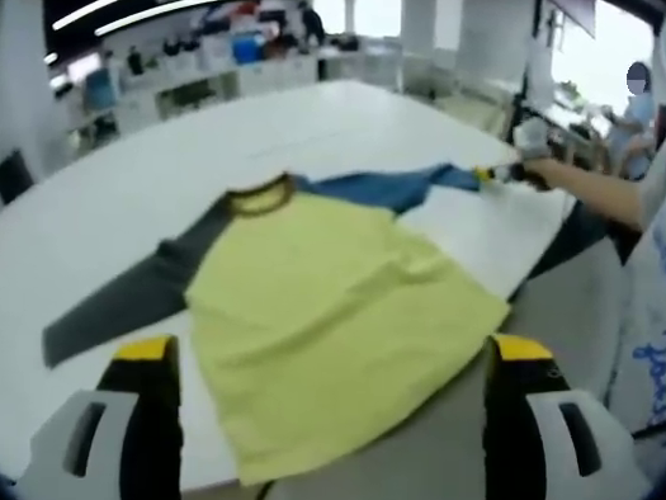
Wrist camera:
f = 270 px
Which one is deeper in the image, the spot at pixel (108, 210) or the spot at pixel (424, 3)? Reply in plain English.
Seen from the camera, of the spot at pixel (424, 3) and the spot at pixel (108, 210) the further one is the spot at pixel (424, 3).
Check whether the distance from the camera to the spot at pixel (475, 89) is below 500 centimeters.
yes
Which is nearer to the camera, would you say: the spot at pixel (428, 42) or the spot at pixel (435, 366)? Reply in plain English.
Looking at the spot at pixel (428, 42) and the spot at pixel (435, 366), the camera sits closer to the spot at pixel (435, 366).
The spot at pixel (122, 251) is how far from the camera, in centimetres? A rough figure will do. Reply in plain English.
From the viewpoint of this photo, the spot at pixel (122, 251) is 38 centimeters away.
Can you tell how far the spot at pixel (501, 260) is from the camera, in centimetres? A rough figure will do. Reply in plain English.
The spot at pixel (501, 260) sits 37 centimeters from the camera.
